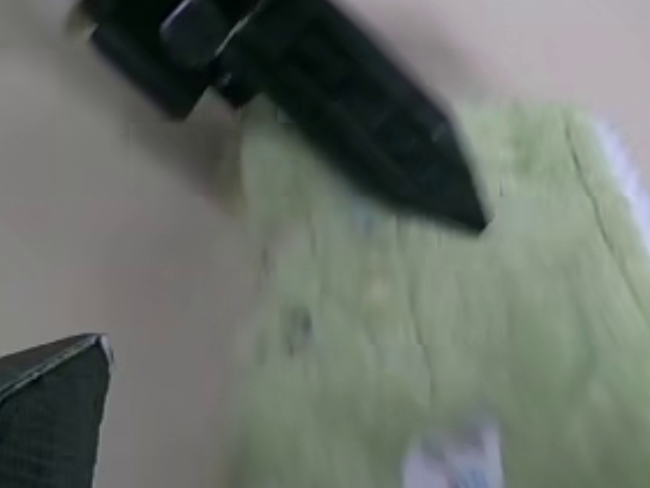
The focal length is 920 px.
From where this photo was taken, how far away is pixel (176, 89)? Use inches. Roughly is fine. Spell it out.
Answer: nine inches
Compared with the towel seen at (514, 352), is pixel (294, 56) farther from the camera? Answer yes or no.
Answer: yes
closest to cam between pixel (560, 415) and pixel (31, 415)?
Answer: pixel (31, 415)
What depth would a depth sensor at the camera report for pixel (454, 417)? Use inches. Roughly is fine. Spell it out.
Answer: seven inches
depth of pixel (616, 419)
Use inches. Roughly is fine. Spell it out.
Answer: seven inches
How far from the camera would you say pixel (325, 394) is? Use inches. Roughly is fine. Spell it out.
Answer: seven inches
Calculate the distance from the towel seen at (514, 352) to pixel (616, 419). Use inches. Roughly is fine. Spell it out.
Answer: one inch
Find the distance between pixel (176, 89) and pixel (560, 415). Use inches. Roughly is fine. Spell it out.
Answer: five inches
